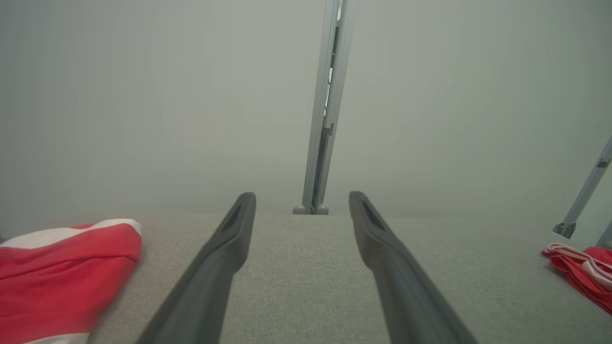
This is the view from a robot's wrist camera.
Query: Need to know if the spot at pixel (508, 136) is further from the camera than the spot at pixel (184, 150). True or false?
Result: True
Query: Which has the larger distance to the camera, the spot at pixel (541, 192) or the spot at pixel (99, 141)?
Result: The spot at pixel (541, 192)
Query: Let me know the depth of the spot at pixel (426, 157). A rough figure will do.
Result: 72 cm
